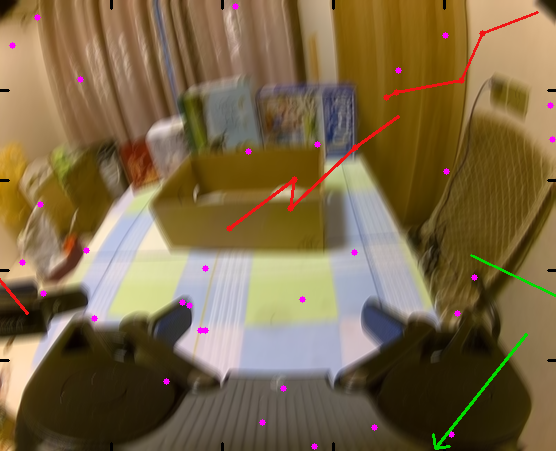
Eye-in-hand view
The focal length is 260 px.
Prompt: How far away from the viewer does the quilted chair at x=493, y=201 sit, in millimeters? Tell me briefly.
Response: Roughly 581 mm from the viewpoint.

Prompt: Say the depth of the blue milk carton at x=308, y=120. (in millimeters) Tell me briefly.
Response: About 688 mm.

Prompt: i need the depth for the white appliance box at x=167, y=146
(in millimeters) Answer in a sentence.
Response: That's 694 mm.

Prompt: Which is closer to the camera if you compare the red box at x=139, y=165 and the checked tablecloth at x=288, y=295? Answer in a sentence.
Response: The nearer one is the checked tablecloth.

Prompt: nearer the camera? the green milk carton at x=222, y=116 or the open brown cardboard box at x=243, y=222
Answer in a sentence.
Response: The open brown cardboard box is nearer.

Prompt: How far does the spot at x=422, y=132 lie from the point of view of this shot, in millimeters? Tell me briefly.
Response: 779 mm from the camera.

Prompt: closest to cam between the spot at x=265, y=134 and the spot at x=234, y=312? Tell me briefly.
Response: Going with the spot at x=234, y=312.

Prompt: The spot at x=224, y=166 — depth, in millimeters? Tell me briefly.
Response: Around 624 mm.

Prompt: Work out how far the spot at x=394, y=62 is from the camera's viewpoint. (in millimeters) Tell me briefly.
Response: About 620 mm.

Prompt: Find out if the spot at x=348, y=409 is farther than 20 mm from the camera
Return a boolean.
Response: true

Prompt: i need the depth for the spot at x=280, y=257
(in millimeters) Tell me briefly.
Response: Estimated at 502 mm.

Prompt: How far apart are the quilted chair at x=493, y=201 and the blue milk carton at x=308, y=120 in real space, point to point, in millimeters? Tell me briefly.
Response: About 624 mm apart.

